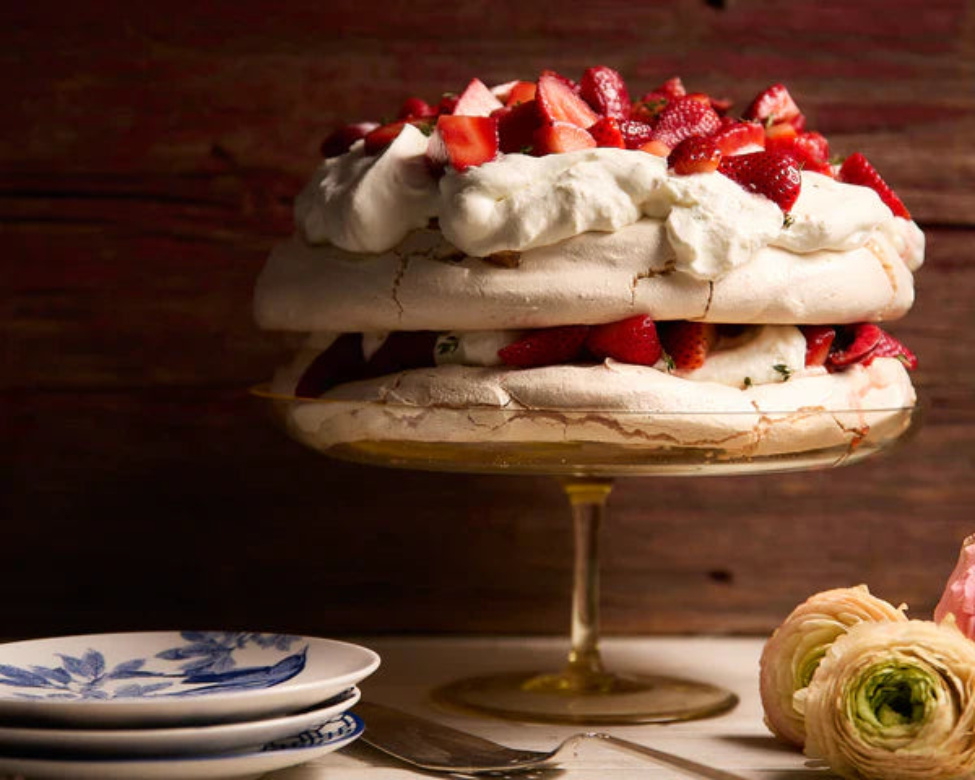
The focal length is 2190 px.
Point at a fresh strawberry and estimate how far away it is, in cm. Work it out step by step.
Position in the image: (545, 346)
Edges: (501, 358), (587, 335)
Apparent size = sqrt((587 - 501)^2 + (358 - 335)^2) = 89 px
Real size: about 3.2 cm
Distance = focal length * real size / apparent size = 2190 * 3.2 / 89 = 78.7 cm
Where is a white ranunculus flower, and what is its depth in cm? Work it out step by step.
Position in the image: (810, 650)
Edges: (766, 723), (860, 585)
Apparent size = sqrt((860 - 766)^2 + (723 - 585)^2) = 167 px
Real size: about 5.8 cm
Distance = focal length * real size / apparent size = 2190 * 5.8 / 167 = 76.1 cm
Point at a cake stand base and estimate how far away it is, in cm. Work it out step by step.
Position in the image: (585, 697)
Edges: (433, 694), (735, 701)
Apparent size = sqrt((735 - 433)^2 + (701 - 694)^2) = 302 px
Real size: about 12.1 cm
Distance = focal length * real size / apparent size = 2190 * 12.1 / 302 = 87.7 cm
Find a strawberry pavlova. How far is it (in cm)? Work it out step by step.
Position in the image: (592, 272)
Edges: (265, 272), (918, 267)
Apparent size = sqrt((918 - 265)^2 + (272 - 267)^2) = 653 px
Real size: about 23.7 cm
Distance = focal length * real size / apparent size = 2190 * 23.7 / 653 = 79.5 cm
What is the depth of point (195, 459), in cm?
102.9
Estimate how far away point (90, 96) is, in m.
1.013
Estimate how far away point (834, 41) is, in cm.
102.9
